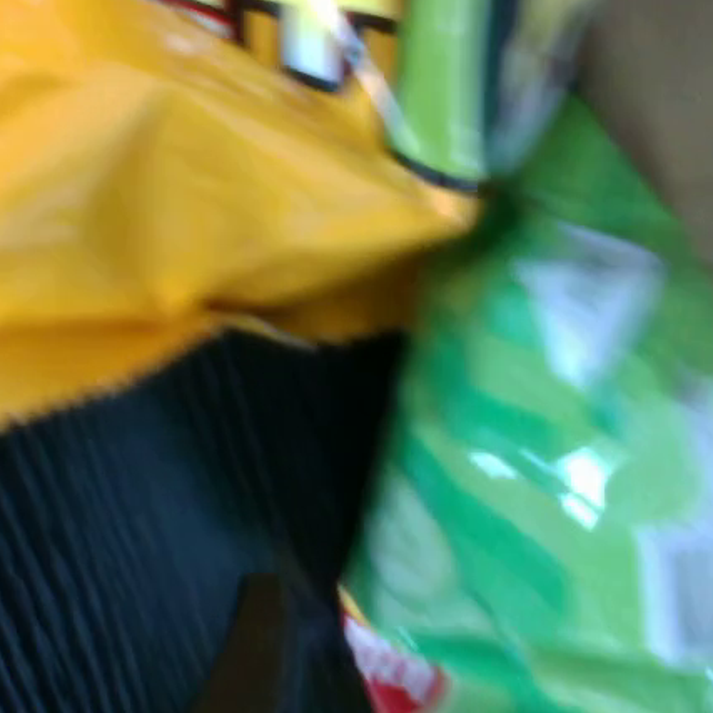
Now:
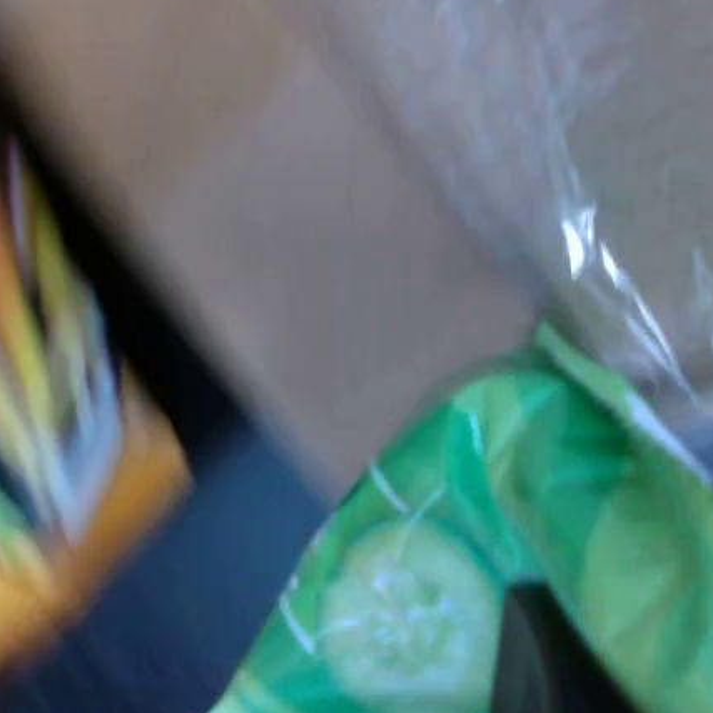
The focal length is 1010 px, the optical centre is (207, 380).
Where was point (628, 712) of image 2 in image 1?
on the gripper
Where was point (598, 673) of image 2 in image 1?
on the gripper
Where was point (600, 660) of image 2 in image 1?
on the gripper
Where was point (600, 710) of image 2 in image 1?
on the gripper
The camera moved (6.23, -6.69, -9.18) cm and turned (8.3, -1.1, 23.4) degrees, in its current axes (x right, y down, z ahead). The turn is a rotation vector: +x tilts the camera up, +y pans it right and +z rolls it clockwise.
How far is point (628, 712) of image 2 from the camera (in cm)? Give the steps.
In image 1: it moves with the camera, so can't triangulate
Depth: about 8.7 cm
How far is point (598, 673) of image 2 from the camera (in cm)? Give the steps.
In image 1: it moves with the camera, so can't triangulate
Depth: about 9.2 cm
